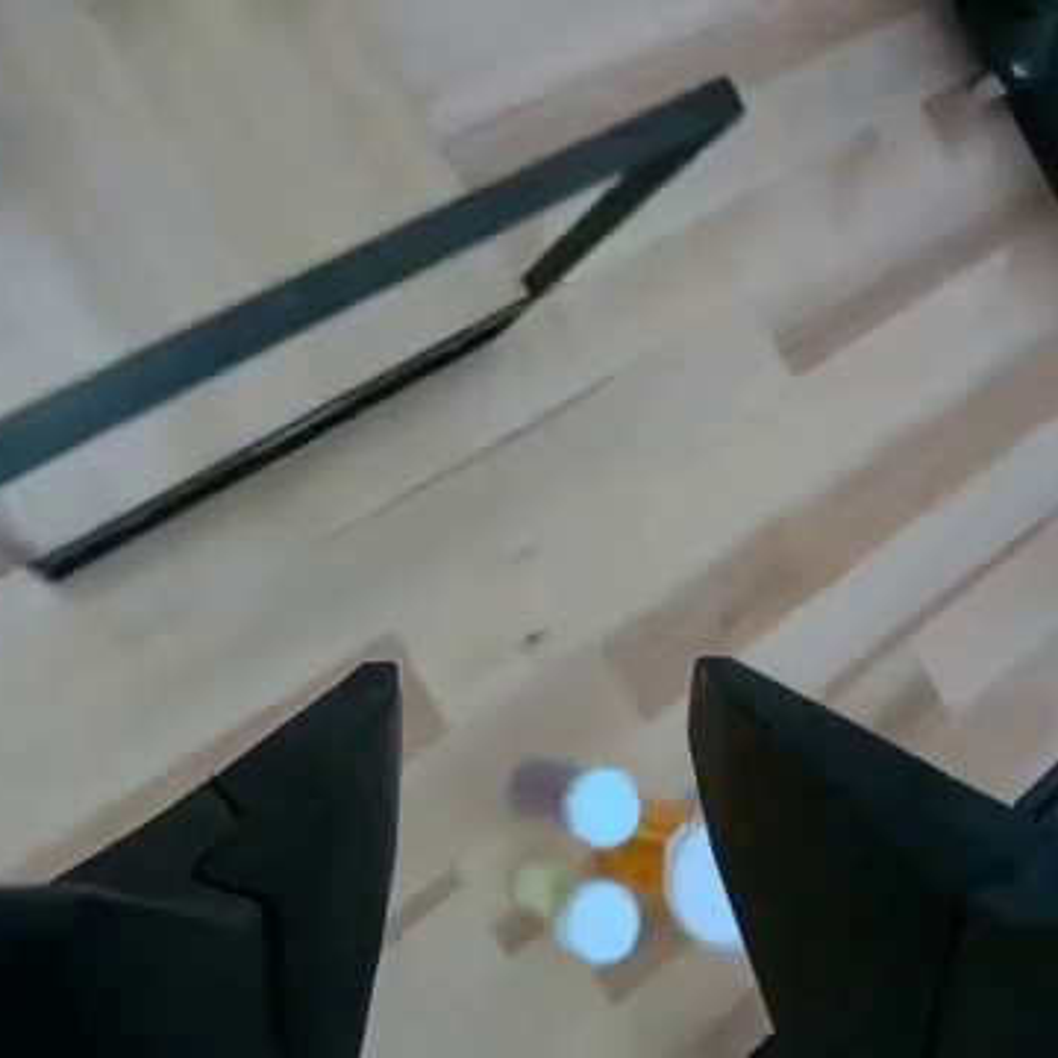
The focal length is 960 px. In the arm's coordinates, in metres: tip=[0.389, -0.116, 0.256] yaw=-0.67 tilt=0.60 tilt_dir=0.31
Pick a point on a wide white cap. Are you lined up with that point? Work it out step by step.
Wide white cap: at (598, 927)
Going straight down, the gripper lands at: (240, 683)
Error right in the image ≈ 0.111 m
Error up in the image ≈ -0.082 m
Image right, in the arm's axes = (cos(yaw), sin(yaw)) = (cos(-0.67), sin(-0.67)) = (0.784, -0.621)
Image up, in the arm's axes = (-sin(yaw), cos(yaw)) = (0.621, 0.784)
Move = error right · image right + error up · image up = 0.111 · (0.784, -0.621) + (-0.082) · (0.621, 0.784) = (0.036, -0.133) m
Goal = tip + move = (0.389, -0.116) + (0.036, -0.133) = (0.425, -0.249) m
Length of the move = √(0.036² + (-0.133)²) = 0.138 m
Lined up (within 0.02 m)? 0.138 ≥ 0.02, so no
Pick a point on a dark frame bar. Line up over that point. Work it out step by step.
Dark frame bar: at (656, 142)
Going straight down, the gripper lands at: (240, 683)
Error right in the image ≈ 0.069 m
Error up in the image ≈ 0.127 m
Image right, in the arm's axes = (cos(yaw), sin(yaw)) = (cos(-0.67), sin(-0.67)) = (0.784, -0.621)
Image up, in the arm's axes = (-sin(yaw), cos(yaw)) = (0.621, 0.784)
Move = error right · image right + error up · image up = 0.069 · (0.784, -0.621) + 0.127 · (0.621, 0.784) = (0.133, 0.057) m
Goal = tip + move = (0.389, -0.116) + (0.133, 0.057) = (0.522, -0.059) m
Length of the move = √(0.133² + 0.057²) = 0.145 m
Already lined up (within 0.02 m)? 0.145 ≥ 0.02, so no
